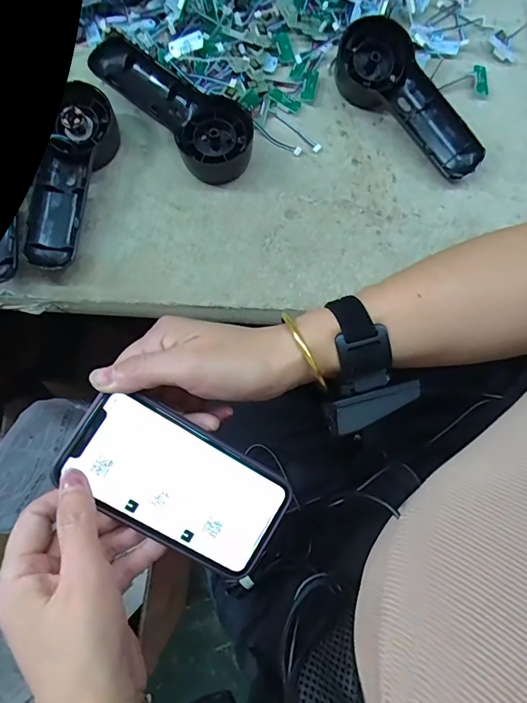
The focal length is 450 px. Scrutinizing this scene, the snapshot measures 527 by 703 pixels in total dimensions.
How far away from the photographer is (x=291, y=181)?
375 millimetres

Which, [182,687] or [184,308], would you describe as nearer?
[184,308]

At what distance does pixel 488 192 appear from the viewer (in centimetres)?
37.5

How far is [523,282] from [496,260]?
2.2 cm

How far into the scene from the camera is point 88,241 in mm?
363

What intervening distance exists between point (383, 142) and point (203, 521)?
0.336m

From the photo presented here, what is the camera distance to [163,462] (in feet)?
0.994

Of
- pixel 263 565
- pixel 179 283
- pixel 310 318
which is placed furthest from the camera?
pixel 263 565

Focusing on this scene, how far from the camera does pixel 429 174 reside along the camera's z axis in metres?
0.373

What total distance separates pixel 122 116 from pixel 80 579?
0.357 metres

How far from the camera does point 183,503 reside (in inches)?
11.93

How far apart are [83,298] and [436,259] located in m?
0.268

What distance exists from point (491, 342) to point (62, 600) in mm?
299

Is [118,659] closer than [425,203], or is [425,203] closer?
[118,659]

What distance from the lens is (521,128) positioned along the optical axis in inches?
15.29

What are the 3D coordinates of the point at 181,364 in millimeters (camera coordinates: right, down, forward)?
(-50, 8, 274)

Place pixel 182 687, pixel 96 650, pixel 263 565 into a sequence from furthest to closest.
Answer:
pixel 182 687 → pixel 263 565 → pixel 96 650

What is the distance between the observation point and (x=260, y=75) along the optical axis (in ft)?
1.272

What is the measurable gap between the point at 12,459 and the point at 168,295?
1.472ft

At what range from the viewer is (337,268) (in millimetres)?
359

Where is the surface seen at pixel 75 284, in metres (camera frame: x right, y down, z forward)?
(-0.150, -0.054, 0.357)

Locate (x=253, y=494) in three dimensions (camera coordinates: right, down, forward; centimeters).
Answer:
(-0.7, 10.1, 31.6)

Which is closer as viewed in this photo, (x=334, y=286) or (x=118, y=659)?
(x=118, y=659)
